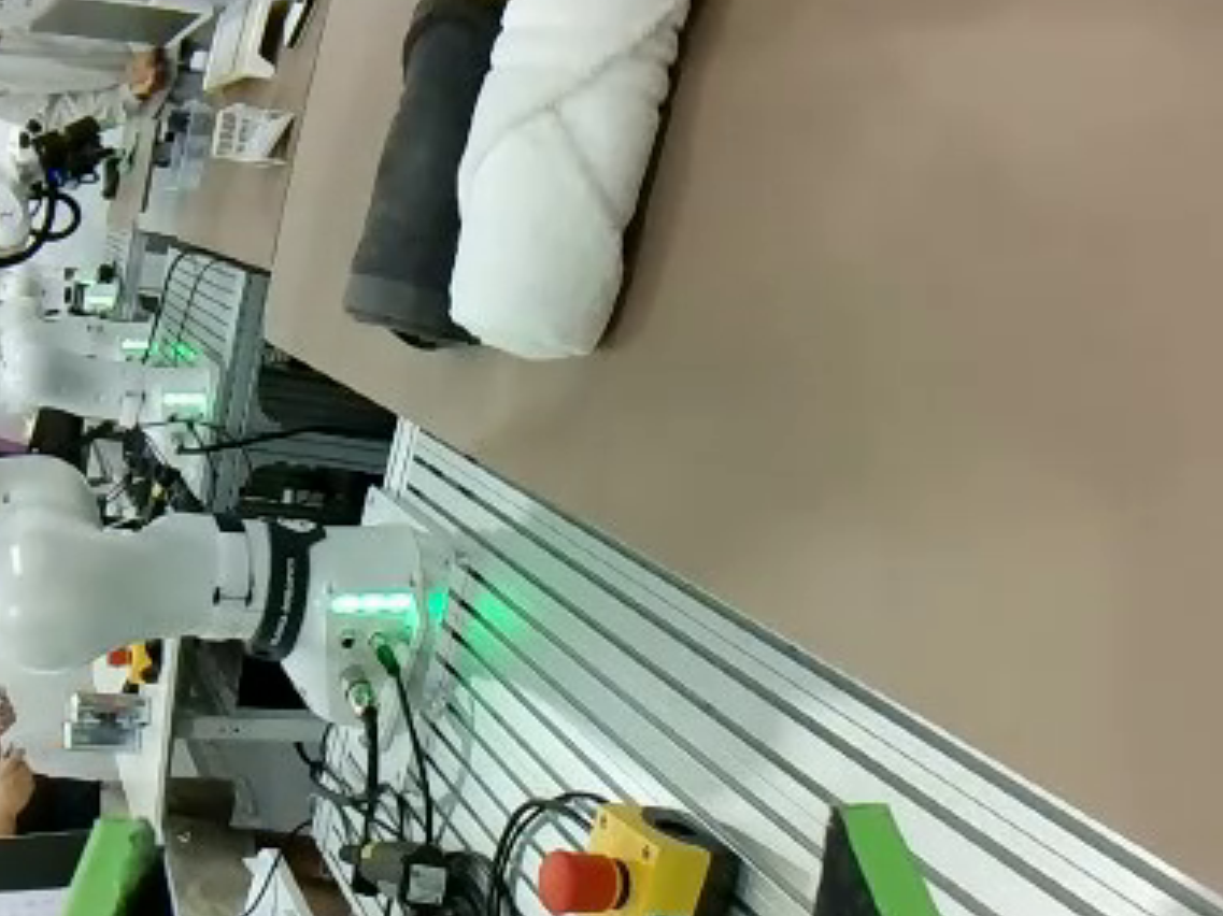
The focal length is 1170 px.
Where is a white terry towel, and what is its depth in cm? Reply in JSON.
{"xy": [553, 169], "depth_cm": 50.9}
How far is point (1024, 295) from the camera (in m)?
0.342
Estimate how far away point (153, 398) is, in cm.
215.5
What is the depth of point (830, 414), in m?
0.420
